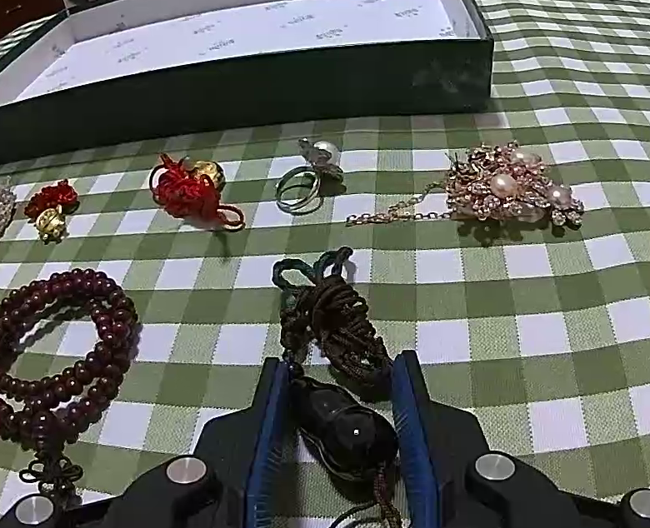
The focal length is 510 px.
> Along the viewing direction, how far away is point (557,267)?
15.1 centimeters
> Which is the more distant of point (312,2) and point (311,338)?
point (312,2)
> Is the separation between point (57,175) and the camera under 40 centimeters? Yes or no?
yes
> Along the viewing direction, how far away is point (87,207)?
21.1 centimeters
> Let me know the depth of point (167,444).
12.7 centimeters
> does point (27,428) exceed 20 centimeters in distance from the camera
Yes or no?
no
